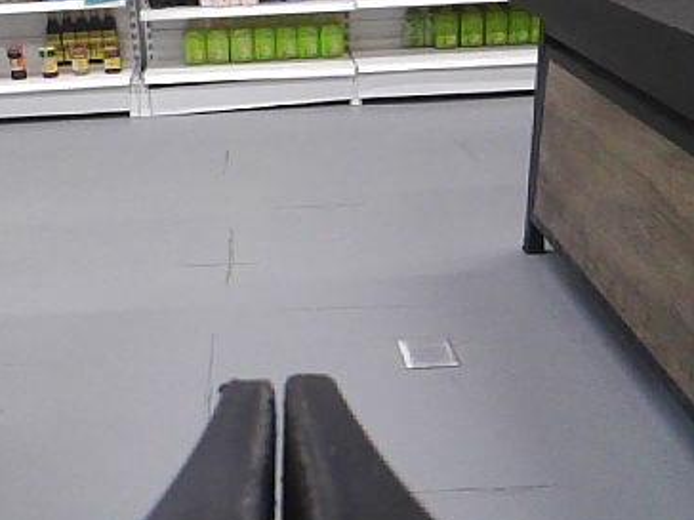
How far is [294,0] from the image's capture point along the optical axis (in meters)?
3.918

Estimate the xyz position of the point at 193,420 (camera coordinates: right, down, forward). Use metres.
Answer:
(-0.302, 0.314, 1.853)

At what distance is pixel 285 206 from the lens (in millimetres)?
2923

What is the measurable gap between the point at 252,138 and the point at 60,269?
4.126ft

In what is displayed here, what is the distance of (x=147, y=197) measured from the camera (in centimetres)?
301.6

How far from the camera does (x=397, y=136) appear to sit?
11.696 feet

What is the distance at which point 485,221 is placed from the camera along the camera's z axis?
2765 mm

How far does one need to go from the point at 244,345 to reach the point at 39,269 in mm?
733

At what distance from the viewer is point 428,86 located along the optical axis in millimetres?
3999

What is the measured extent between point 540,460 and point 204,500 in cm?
171.1

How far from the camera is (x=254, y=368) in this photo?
6.636 ft

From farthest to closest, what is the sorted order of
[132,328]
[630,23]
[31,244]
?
[31,244], [132,328], [630,23]

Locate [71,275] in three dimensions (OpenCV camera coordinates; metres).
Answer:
(-0.735, 0.042, 2.477)

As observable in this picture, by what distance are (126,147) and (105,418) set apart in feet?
6.076

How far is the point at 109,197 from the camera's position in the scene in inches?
119.01

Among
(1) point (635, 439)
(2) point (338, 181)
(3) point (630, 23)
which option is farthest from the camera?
(2) point (338, 181)

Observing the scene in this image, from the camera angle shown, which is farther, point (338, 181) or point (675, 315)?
point (338, 181)

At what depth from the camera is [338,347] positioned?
2107mm

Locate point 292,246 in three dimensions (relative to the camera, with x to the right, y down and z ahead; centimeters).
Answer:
(-15.3, -3.7, 262.9)

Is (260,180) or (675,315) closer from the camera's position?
(675,315)

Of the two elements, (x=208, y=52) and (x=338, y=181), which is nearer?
(x=338, y=181)

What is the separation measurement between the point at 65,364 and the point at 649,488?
1.190 metres

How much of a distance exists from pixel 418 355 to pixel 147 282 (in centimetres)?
76.6
